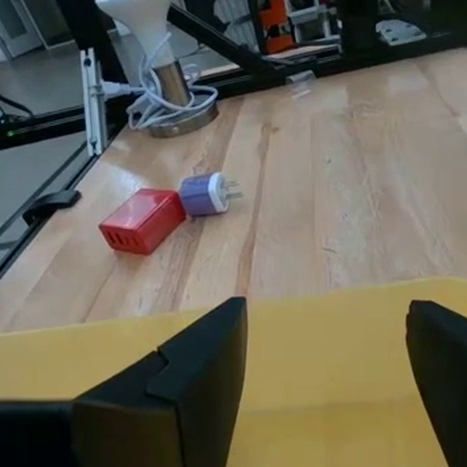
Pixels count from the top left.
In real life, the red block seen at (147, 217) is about sixty-eight millimetres long.
